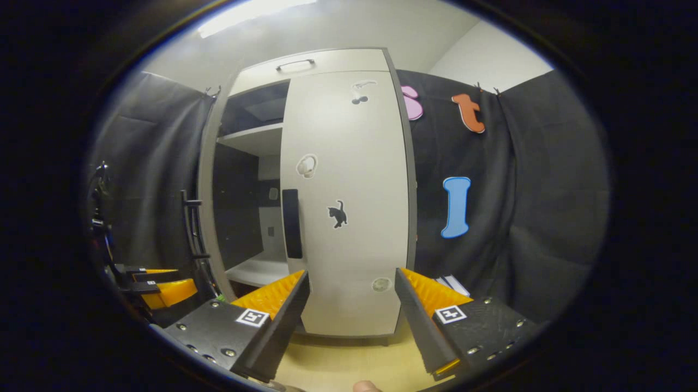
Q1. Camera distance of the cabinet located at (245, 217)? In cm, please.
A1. 53.4

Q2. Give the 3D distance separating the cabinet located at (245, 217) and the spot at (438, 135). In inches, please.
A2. 34.7

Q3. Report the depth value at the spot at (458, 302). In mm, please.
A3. 76

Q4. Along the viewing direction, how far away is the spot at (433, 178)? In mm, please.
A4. 699

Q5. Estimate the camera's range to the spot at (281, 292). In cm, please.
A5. 10.4

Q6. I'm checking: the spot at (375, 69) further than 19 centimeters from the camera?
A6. Yes.

